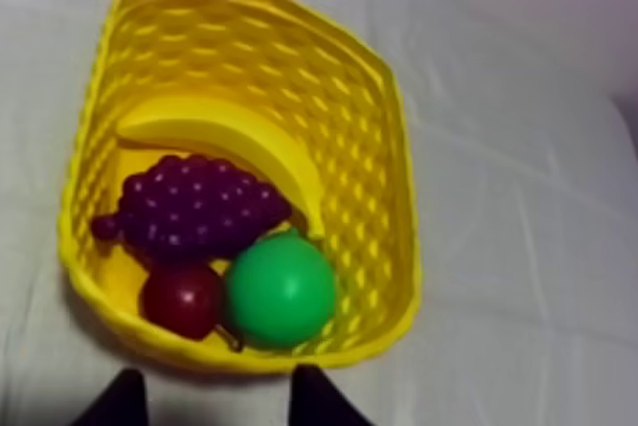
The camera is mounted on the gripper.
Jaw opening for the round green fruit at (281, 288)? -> around 6.5 centimeters
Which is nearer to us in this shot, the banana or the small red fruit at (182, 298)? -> the small red fruit
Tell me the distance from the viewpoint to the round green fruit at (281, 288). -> around 29.4 centimeters
